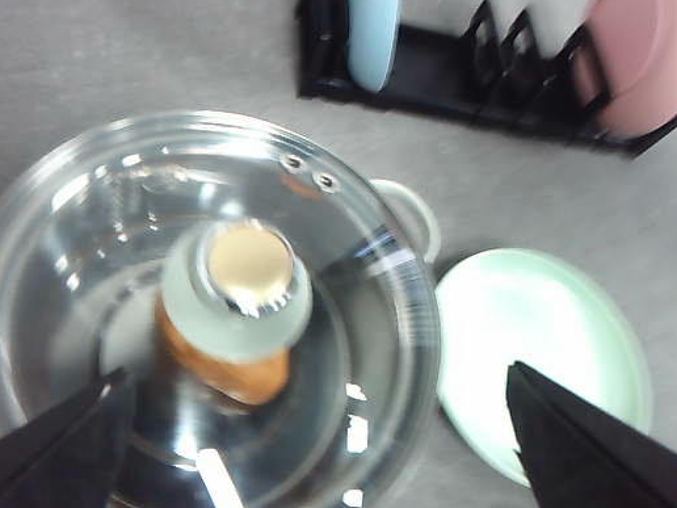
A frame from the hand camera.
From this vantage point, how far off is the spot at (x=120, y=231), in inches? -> 14.6 inches
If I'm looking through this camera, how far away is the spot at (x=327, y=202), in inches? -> 14.5 inches
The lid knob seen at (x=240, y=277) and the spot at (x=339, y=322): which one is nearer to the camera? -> The lid knob seen at (x=240, y=277)
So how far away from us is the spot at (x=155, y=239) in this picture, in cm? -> 39.7 centimetres
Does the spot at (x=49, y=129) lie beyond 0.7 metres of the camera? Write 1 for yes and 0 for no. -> 0
